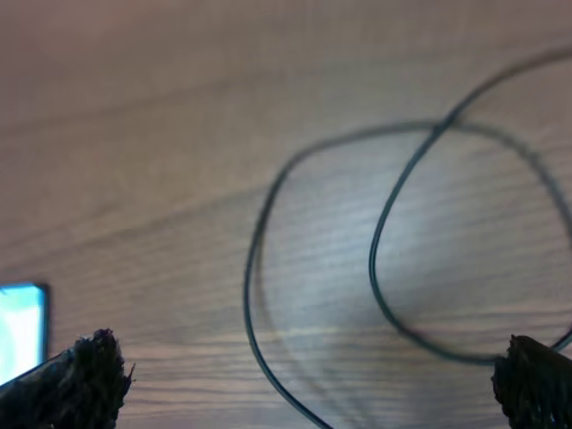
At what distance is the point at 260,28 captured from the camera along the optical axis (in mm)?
345

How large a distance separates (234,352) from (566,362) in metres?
0.27

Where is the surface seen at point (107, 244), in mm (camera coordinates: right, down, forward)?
(-153, 26, 347)

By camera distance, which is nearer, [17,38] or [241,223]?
[241,223]

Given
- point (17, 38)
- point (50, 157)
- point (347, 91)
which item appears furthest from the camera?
point (17, 38)

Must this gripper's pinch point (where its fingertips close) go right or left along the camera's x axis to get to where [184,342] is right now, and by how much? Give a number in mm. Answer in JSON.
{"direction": "left", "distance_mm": 89}

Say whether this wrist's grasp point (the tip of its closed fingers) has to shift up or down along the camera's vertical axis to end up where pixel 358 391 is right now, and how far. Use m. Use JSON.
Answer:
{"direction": "down", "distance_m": 0.095}

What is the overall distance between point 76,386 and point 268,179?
25.1cm

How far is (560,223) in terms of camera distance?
26.2 centimetres

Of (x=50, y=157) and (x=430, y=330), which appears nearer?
(x=430, y=330)

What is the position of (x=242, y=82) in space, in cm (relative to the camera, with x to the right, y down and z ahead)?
(-3.7, -11.5, 34.1)

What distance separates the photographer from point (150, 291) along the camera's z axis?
1.086 ft

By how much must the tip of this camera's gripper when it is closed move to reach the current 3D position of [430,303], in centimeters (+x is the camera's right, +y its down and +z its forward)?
(9.8, 3.1, 18.1)

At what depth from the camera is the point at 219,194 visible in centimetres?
32.9

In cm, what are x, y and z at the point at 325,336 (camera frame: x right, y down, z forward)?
(3.1, 9.2, 29.1)

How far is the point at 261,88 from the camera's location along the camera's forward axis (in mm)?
335

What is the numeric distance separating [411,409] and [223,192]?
220mm

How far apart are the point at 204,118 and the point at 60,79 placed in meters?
0.16

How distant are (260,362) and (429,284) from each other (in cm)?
14.1

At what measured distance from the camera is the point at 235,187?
1.073 ft

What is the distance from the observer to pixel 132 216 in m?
0.35

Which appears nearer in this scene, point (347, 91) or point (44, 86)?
point (347, 91)

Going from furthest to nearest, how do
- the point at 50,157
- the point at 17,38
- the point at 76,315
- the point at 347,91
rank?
1. the point at 17,38
2. the point at 50,157
3. the point at 76,315
4. the point at 347,91

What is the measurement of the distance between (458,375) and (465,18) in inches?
10.97

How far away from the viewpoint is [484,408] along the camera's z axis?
25.6 cm

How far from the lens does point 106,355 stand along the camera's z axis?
8.9 cm

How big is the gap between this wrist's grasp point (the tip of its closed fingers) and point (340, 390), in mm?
212
